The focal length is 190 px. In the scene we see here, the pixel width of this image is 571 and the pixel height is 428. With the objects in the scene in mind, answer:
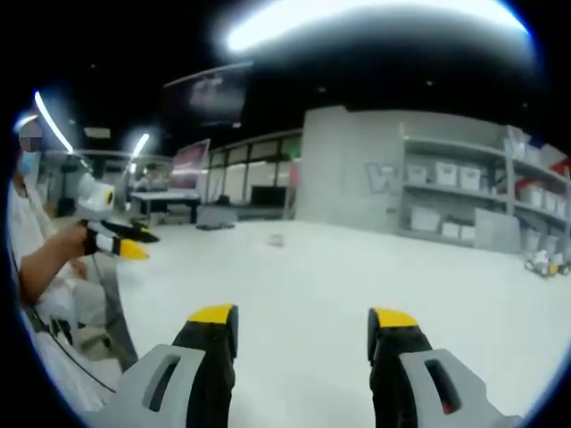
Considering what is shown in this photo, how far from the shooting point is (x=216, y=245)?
47.7 centimetres

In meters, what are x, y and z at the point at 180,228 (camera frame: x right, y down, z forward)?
(-0.453, 0.025, 0.630)

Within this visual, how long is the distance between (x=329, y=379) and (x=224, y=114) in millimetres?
862

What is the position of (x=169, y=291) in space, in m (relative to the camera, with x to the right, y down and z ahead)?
(-0.179, 0.096, 0.207)

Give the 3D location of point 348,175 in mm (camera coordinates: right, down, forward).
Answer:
(781, -734, 2822)

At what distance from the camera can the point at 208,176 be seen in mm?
4824

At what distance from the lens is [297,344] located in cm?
15.6

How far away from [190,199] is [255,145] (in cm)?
398.3

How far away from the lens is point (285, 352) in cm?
14.3

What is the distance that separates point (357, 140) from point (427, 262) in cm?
271.8

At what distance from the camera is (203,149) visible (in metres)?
0.692

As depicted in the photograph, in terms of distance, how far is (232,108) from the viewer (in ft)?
2.137

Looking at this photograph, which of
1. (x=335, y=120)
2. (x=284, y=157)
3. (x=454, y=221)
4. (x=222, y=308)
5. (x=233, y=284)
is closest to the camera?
(x=222, y=308)

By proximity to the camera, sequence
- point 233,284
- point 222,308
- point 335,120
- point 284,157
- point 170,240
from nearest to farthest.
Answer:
point 222,308 → point 233,284 → point 170,240 → point 335,120 → point 284,157

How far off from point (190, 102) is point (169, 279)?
2.776ft

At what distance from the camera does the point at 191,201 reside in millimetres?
807

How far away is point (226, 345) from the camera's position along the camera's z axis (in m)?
0.064

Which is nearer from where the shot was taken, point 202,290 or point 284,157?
point 202,290

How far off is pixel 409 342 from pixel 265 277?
0.918 feet

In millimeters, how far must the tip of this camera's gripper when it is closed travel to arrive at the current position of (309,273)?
241

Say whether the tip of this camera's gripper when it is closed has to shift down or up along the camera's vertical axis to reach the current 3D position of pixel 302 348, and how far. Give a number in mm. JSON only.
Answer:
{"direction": "down", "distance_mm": 64}

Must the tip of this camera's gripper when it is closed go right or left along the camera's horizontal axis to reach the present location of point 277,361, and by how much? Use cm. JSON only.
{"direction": "left", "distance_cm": 2.9}

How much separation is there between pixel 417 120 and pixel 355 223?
224.6 centimetres

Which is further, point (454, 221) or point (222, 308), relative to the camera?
point (454, 221)

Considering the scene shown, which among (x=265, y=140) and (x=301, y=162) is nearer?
(x=301, y=162)

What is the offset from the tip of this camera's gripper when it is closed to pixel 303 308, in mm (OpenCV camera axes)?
(-4, 57, 101)

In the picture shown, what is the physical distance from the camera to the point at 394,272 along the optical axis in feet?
1.287
